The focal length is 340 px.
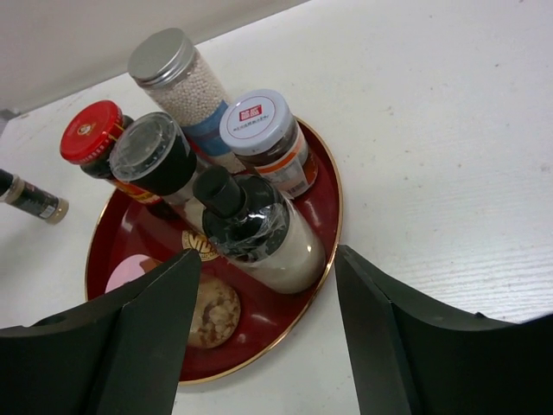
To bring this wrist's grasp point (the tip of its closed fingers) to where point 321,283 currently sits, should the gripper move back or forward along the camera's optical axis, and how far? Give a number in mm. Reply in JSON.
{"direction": "forward", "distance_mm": 120}

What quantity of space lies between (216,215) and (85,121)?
18.3 centimetres

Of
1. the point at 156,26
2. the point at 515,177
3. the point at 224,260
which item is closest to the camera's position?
the point at 515,177

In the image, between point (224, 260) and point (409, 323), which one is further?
point (224, 260)

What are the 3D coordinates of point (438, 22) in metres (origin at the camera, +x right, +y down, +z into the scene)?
(0.181, -0.212, 0.378)

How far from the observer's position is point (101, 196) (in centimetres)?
47.5

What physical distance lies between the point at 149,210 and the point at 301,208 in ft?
0.566

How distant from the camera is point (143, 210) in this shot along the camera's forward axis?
1.386ft

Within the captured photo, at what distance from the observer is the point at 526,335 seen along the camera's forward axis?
0.038 metres

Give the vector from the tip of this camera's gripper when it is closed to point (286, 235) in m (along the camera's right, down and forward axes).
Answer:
(0.011, -0.003, 0.077)

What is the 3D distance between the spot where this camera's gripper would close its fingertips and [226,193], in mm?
58

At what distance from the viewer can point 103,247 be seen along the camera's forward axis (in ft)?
1.324

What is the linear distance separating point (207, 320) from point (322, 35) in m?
0.378

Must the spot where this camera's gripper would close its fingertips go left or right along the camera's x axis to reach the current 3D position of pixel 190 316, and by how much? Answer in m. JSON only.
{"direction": "left", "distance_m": 0.029}

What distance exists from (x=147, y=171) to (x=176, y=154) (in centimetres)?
2.5

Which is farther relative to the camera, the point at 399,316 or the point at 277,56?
the point at 277,56

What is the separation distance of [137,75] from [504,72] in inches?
13.09

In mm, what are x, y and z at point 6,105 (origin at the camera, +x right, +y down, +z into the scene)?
(-596, -229, 737)

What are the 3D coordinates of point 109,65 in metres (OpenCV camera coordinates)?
(-0.320, -0.276, 0.638)

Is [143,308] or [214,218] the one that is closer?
[143,308]

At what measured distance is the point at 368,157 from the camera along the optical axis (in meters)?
0.335

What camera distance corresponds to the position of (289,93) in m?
0.419

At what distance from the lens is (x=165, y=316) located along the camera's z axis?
105 mm

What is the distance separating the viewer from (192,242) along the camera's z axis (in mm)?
369

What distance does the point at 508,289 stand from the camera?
241 millimetres

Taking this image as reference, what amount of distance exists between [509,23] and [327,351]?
0.366 m

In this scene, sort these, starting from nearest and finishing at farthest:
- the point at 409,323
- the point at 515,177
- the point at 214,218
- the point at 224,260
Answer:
the point at 409,323, the point at 214,218, the point at 515,177, the point at 224,260
